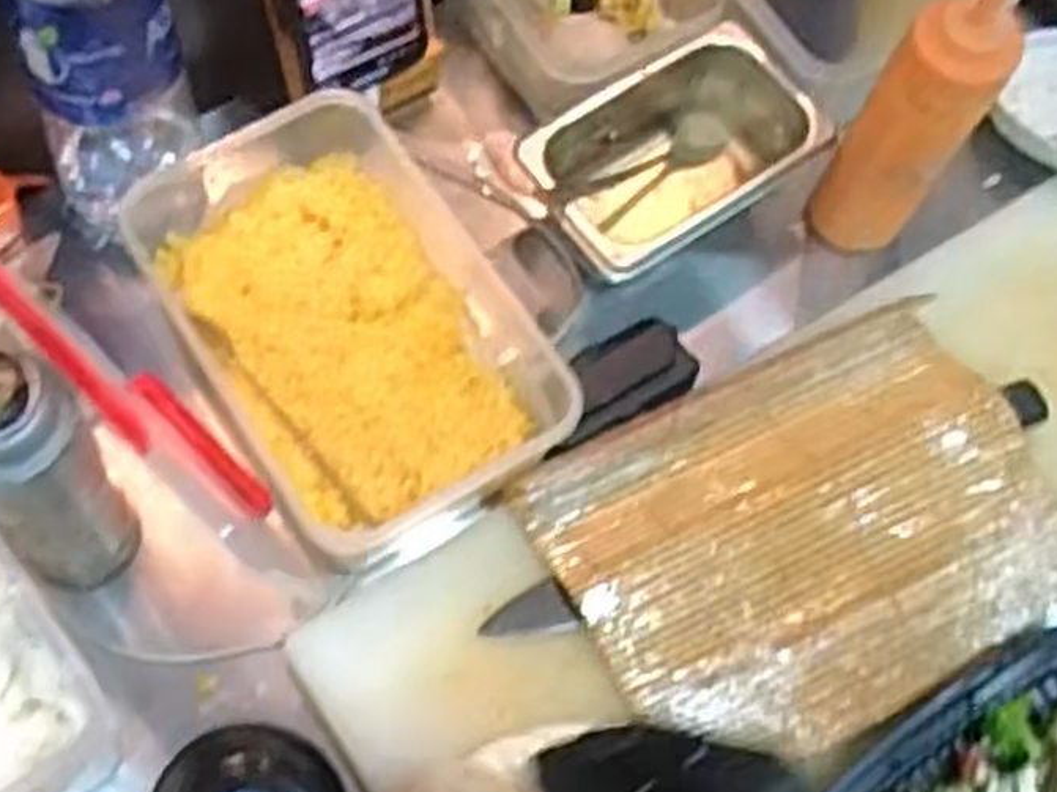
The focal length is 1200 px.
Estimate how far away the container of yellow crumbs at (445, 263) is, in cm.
69.4
